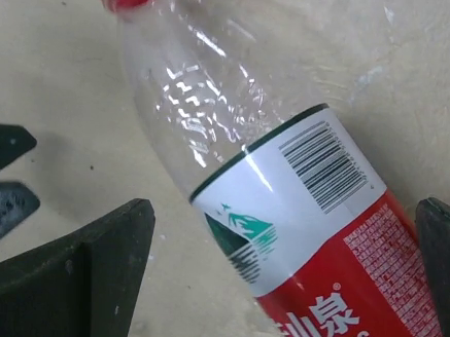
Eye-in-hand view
the red-labelled bottle near column 205, row 104 left/right of gripper: left
the red-labelled bottle near column 205, row 104 depth along approach from the jaw tips: 2.7 cm
